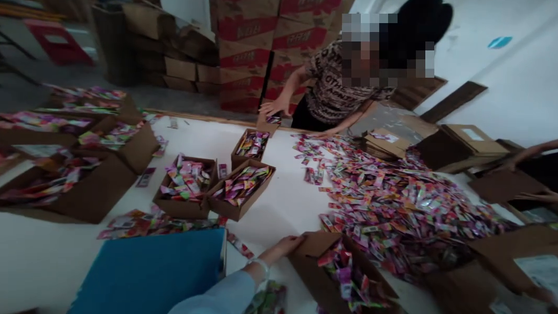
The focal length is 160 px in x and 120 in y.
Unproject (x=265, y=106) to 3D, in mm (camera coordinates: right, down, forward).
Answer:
(-70, -359, 876)

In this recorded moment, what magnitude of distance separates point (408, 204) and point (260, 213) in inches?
25.44

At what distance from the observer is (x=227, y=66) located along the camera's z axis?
1700mm

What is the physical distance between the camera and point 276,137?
1072 mm

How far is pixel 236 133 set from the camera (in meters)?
1.075

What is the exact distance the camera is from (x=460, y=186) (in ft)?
3.761

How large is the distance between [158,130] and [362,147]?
1.285 m

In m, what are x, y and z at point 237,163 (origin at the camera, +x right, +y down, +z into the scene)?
(-0.158, 0.032, 0.631)

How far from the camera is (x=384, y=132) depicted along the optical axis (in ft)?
4.019

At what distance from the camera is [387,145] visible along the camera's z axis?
1060 mm

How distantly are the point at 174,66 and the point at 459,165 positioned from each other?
10.041 ft

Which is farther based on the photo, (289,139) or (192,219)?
(289,139)

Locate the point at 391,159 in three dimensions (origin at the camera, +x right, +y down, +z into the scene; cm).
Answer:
(71.5, 2.0, 101.4)

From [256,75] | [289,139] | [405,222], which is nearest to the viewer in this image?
[405,222]

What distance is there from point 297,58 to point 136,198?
80.07 inches

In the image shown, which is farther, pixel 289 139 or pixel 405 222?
pixel 289 139

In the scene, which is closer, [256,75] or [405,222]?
[405,222]

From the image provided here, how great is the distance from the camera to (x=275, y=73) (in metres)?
1.806

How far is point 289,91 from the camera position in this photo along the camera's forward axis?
2.846 ft

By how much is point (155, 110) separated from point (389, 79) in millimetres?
1252

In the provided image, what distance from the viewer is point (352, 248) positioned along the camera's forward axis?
41.9cm

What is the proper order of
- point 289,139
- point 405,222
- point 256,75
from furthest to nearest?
1. point 256,75
2. point 289,139
3. point 405,222

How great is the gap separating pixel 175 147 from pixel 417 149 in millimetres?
1766
